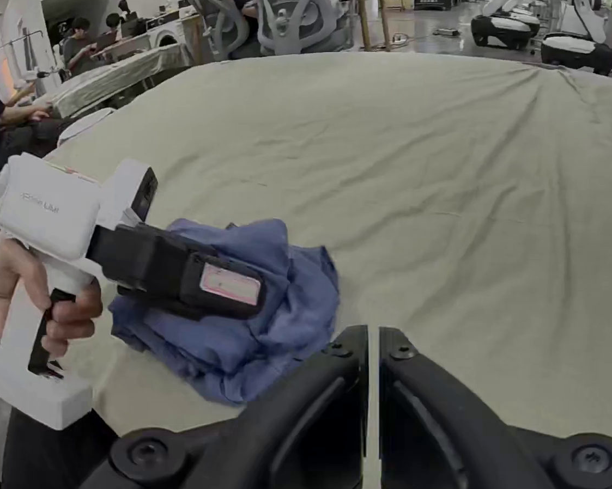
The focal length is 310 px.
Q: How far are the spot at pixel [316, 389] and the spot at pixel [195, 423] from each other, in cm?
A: That's roughly 20.1 centimeters.
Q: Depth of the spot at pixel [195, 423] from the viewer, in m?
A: Looks like 0.220 meters.
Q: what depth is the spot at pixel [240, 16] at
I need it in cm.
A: About 160.6 centimeters from the camera.
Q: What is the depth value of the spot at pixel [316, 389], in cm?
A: The depth is 7.8 centimeters.
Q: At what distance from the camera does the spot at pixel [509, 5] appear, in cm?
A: It's about 226.9 centimeters away.
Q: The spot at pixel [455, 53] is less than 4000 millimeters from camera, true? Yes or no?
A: Yes
